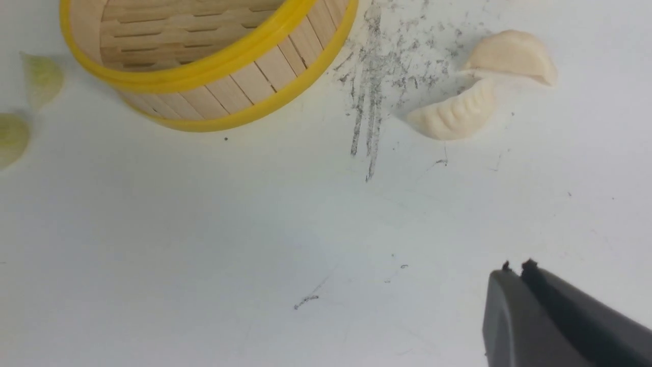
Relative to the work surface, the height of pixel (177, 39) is 1.4 inches.
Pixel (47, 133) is 0.0 inches above the work surface.
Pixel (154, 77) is 2.6 inches above the work surface.
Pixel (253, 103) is 0.7 inches above the work surface.
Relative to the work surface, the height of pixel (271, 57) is 1.9 inches.
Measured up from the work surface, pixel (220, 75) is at 2.2 inches.
